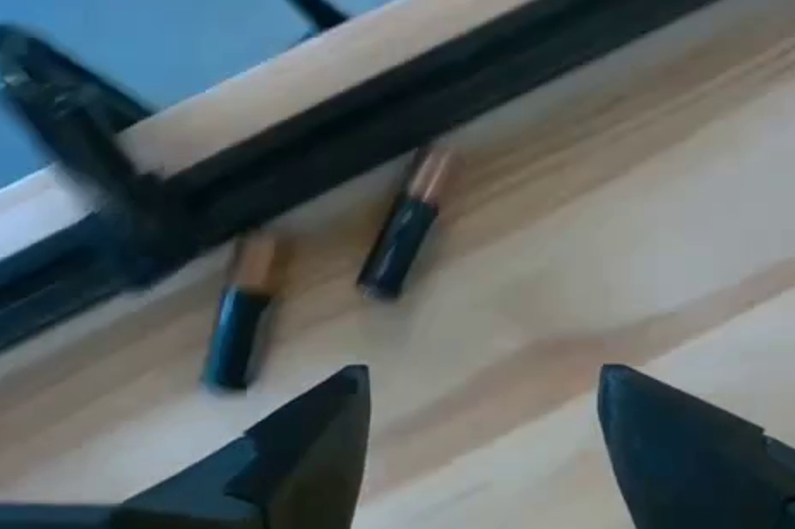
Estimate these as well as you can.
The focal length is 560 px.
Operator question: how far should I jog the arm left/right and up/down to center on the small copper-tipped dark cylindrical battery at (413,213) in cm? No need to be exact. That's 2 cm left and 2 cm up.
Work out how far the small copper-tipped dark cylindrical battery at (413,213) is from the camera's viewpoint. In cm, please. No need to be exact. 17 cm or so.
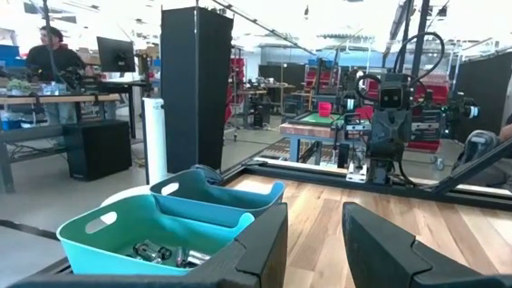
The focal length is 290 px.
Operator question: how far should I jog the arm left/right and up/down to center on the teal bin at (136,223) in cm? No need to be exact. That's 24 cm left and 17 cm down.
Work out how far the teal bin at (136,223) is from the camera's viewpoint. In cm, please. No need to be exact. 42 cm or so.
